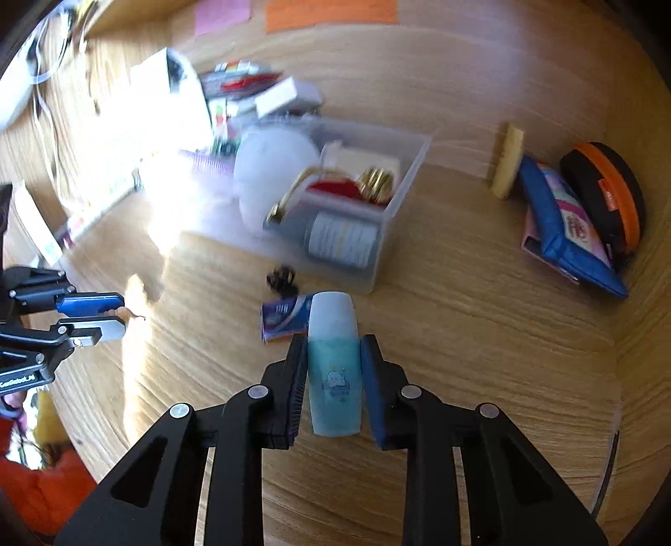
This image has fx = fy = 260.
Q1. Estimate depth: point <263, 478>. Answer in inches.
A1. That's 4.1 inches.

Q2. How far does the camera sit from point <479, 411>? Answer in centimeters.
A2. 6.4 centimeters from the camera.

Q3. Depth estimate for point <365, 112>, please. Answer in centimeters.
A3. Estimated at 32.3 centimeters.

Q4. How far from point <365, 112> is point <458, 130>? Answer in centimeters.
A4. Close to 13.7 centimeters.

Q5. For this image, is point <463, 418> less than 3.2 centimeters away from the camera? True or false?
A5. False.

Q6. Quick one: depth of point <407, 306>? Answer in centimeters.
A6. About 17.7 centimeters.

